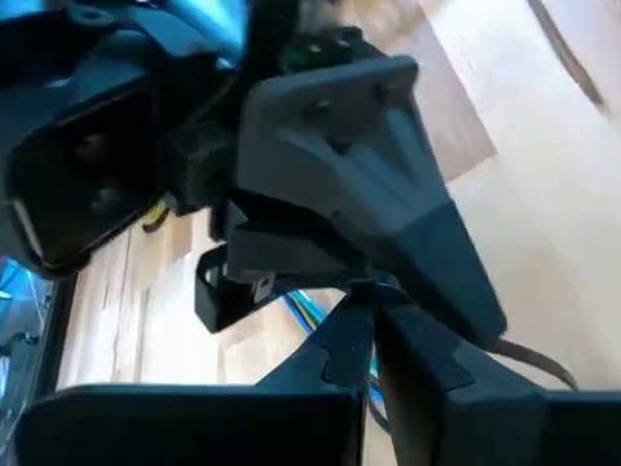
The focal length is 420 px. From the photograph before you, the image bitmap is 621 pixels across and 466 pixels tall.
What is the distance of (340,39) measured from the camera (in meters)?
0.115

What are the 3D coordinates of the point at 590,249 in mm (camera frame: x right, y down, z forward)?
(111, 6, 159)

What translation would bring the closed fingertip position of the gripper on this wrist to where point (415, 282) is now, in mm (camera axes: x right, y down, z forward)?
(10, -7, -4)

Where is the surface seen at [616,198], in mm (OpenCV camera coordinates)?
(121, -14, 158)

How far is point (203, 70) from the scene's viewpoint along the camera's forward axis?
0.116 m

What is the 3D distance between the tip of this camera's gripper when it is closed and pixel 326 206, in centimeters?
2.9

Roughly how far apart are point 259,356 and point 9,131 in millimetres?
214

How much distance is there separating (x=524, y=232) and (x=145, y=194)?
0.504 ft

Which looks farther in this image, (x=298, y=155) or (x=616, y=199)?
(x=616, y=199)

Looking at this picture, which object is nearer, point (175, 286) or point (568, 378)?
point (568, 378)

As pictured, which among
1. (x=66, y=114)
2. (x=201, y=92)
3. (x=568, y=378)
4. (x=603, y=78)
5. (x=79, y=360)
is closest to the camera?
(x=66, y=114)

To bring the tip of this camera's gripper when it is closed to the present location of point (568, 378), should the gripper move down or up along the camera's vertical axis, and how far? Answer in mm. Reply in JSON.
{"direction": "down", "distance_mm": 35}

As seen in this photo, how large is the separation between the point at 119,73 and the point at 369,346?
0.090 meters

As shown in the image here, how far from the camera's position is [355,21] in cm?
32.7

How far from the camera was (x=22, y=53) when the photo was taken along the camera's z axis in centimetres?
10.6

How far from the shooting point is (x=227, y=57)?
0.120 meters

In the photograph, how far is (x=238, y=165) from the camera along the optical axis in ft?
0.356

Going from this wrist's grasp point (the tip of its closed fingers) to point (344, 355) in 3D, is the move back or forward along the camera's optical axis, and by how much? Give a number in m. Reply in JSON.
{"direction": "back", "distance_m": 0.041}

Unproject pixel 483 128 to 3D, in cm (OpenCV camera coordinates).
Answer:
(9.0, -5.4, 21.2)

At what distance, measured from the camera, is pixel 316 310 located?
9.96 inches

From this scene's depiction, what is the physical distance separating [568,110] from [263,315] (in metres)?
0.213

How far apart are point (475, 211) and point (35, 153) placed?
17.6 centimetres

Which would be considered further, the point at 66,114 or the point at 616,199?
the point at 616,199

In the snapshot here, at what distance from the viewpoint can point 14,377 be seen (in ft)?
7.739

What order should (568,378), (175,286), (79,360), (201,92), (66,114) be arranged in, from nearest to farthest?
1. (66,114)
2. (201,92)
3. (568,378)
4. (175,286)
5. (79,360)

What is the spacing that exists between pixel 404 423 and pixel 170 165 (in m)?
0.094

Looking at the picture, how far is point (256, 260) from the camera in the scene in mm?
134
